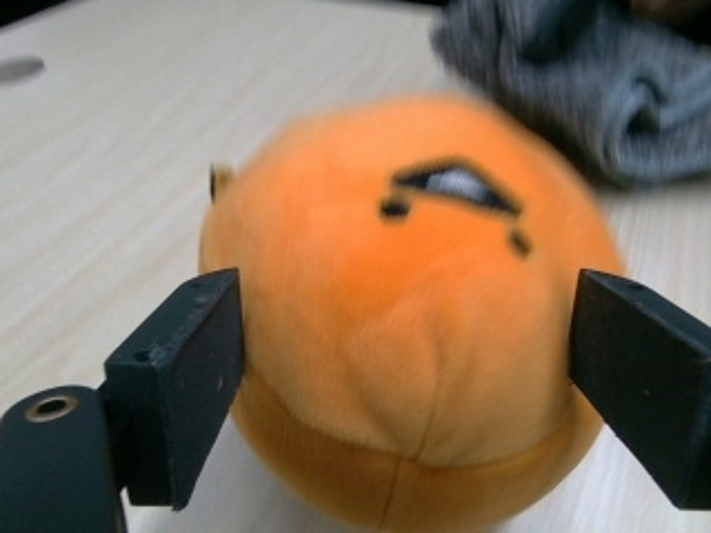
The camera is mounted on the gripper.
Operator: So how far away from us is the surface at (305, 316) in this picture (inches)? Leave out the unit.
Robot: 4
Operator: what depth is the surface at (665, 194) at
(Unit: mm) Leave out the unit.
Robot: 262
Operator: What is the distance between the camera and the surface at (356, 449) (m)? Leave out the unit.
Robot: 0.10
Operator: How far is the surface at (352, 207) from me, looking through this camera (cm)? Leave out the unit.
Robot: 10
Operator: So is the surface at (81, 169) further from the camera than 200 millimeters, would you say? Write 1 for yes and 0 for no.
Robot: 1
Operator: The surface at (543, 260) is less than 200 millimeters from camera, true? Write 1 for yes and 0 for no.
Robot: 1
